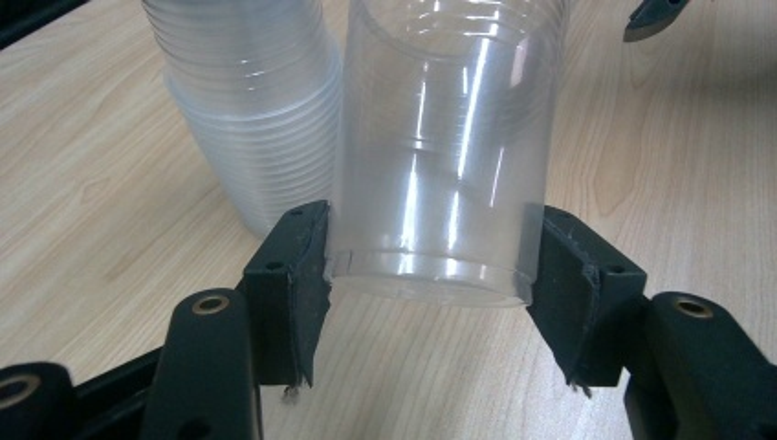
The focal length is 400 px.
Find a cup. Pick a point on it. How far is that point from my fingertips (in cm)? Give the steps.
Where the fingertips would meet: at (422, 246), depth ≈ 11.4 cm
Cup: at (449, 138), depth ≈ 7.8 cm
Ahead = object depth - fingertip depth = 7.8 - 11.4 = -3.6 cm
Right of the fingertips ≈ 0.2 cm
Down from the fingertips ≈ -2.3 cm
Straight-line distance = √(ahead² + right² + down²) = √((-3.6)² + 0.2² + (-2.3)²) = 4.3 cm
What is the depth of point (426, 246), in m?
0.076
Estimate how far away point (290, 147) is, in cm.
16.2
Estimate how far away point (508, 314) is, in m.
0.194
